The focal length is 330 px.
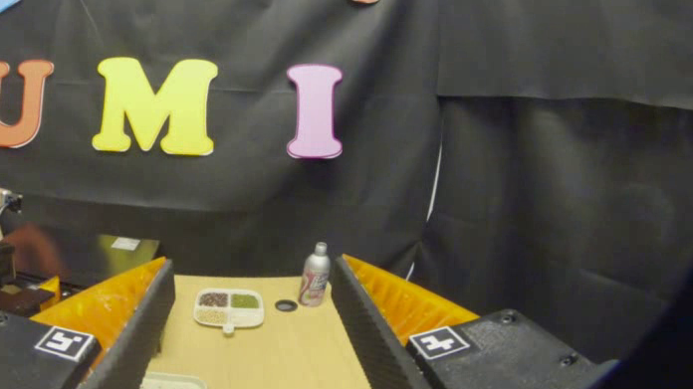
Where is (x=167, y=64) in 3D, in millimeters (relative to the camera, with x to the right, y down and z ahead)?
(-481, -406, 707)

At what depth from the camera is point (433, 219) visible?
42.53 inches

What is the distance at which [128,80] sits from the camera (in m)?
0.666

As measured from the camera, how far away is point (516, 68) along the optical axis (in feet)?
2.429

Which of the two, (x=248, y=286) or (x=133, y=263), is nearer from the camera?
(x=133, y=263)

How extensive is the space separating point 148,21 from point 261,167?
0.603 m

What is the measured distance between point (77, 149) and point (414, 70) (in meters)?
1.090

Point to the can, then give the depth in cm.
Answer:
(315,275), 72.6 cm

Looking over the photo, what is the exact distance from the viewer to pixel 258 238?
92.2cm

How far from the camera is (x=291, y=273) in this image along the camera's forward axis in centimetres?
99.3

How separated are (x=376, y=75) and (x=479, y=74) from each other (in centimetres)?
33.9

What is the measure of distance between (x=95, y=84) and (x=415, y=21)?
3.537 ft

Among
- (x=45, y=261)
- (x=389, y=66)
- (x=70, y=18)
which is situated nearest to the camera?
(x=45, y=261)

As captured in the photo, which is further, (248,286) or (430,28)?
(430,28)

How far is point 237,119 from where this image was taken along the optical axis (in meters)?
0.819

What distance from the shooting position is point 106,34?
23.13 inches

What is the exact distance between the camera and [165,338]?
518 millimetres

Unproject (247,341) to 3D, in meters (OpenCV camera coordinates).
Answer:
(-0.175, 0.359, 0.581)
